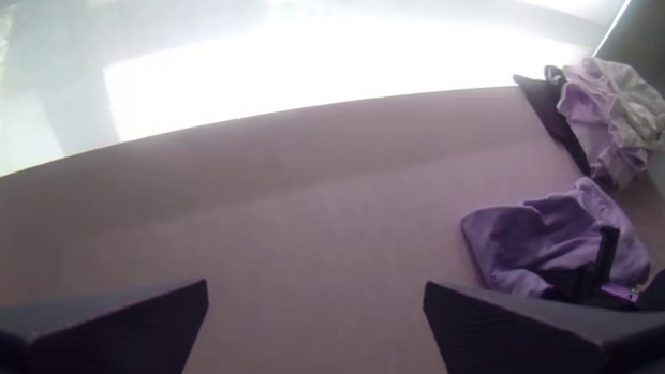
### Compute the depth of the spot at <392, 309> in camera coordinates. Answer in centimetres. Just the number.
35.0

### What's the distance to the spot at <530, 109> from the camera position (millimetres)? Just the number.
625

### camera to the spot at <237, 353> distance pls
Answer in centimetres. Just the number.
29.5

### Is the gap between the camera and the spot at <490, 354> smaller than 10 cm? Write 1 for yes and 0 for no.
1

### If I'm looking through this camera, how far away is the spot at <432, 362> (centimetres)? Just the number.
32.4

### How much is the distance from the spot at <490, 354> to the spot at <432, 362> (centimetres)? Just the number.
29.2

